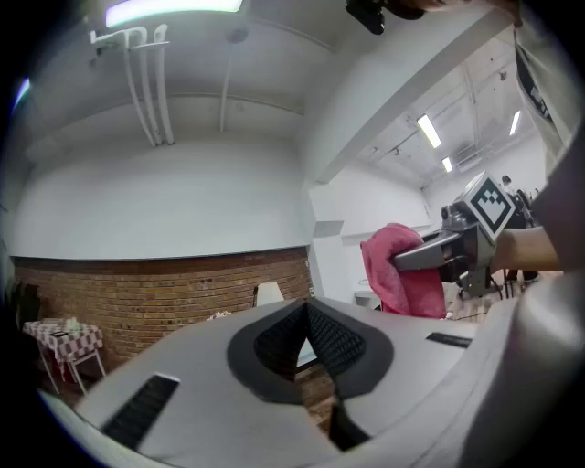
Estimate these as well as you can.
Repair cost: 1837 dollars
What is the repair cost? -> 1837 dollars
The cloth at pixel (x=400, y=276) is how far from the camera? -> 15.8 centimeters.
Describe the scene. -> A wide-angle view looks past a pale gripper with dark, textured pads into a white room with a brick lower wall. On the right, another gripper with a black-and-white marker holds a pink cloth. A small table with a checked cover stands at the left.
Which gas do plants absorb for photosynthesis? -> Carbon dioxide
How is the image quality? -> It is brightly lit but a little soft, with fisheye distortion and dark corners.
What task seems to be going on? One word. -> Holding
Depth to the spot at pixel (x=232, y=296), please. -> 113.6 centimeters.
